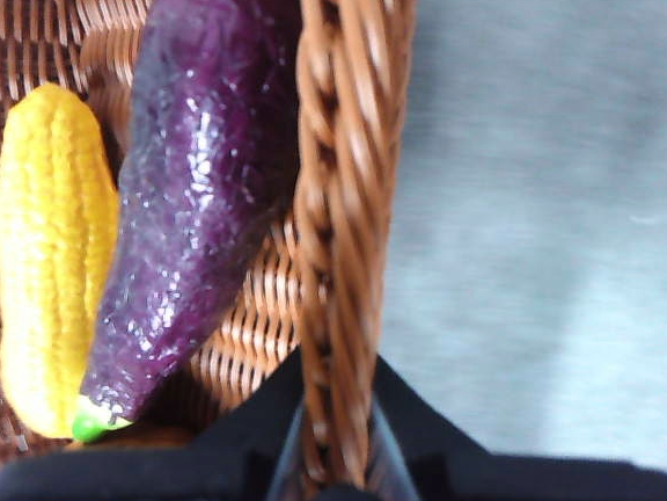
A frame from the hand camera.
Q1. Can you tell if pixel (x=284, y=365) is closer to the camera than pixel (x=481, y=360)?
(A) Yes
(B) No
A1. (A) Yes

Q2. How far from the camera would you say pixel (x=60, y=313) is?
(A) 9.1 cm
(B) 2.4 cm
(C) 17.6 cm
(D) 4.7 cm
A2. (C) 17.6 cm

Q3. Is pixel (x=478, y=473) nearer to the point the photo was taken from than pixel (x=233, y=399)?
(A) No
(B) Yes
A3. (B) Yes

